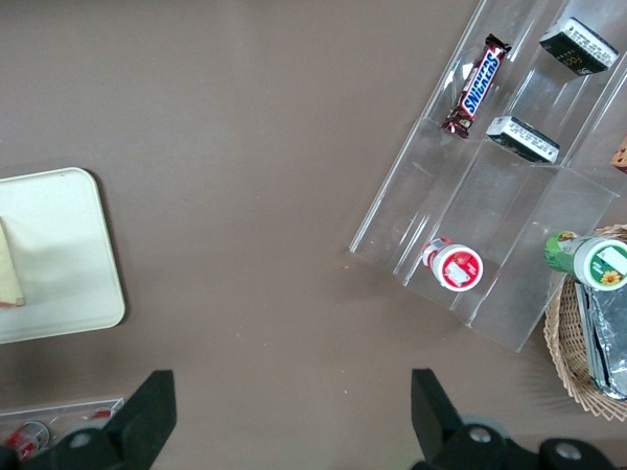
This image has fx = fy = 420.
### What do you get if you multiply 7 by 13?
91

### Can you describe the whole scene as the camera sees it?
The camera looks down on a brownish-grey surface with a pale tray at the left and a clear plastic divided holder at the upper right containing a wrapped bar, small dark boxes and a small tub. A woven basket with a green-labelled container and a shiny silver packet sits at the right edge. Dark gripper fingers show at the bottom, with a clear container holding red-and-silver items at the lower left.

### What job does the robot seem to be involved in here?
Probably picking or sorting packaged groceries

### As seen in the photo, which lies farther from the camera: the spot at (280, 413) or the spot at (152, 382)?
spot at (280, 413)

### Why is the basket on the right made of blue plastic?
It isn't; it's tan and woven, like wicker.

